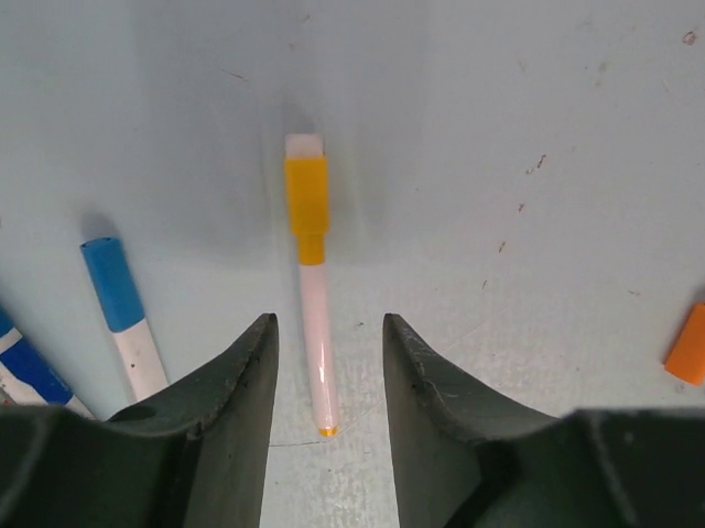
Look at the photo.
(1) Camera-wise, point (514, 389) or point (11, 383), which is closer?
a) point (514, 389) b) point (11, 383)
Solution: b)
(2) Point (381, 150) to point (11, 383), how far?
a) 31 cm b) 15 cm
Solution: b)
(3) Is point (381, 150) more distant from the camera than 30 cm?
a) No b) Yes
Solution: a)
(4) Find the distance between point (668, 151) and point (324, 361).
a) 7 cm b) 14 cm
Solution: b)
